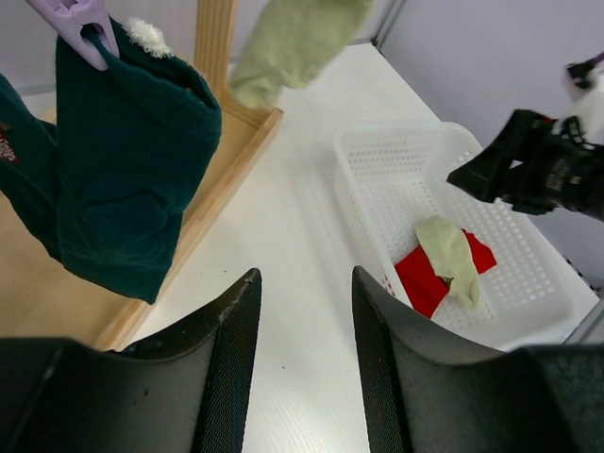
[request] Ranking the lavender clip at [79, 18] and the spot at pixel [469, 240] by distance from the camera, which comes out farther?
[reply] the spot at pixel [469, 240]
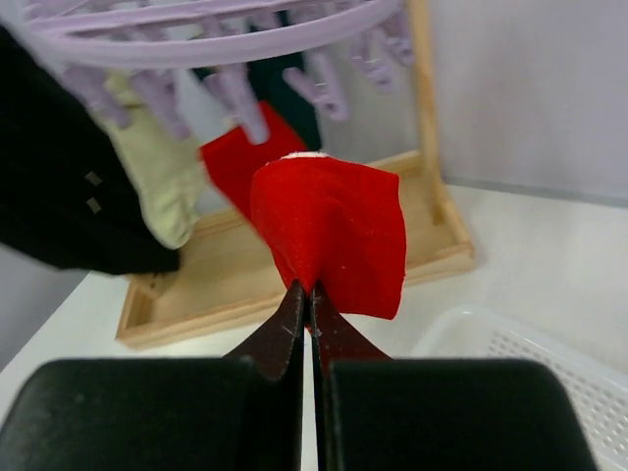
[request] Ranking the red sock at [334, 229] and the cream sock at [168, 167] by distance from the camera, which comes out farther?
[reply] the cream sock
